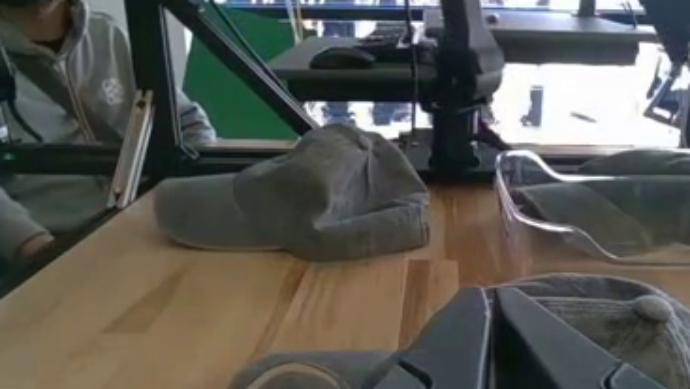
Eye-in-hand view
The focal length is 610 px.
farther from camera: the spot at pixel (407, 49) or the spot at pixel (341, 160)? The spot at pixel (407, 49)
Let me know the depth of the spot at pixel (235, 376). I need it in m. 0.400 m
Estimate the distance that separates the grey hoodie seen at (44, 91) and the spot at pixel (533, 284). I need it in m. 1.432 m
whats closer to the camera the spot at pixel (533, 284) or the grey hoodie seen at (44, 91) The spot at pixel (533, 284)
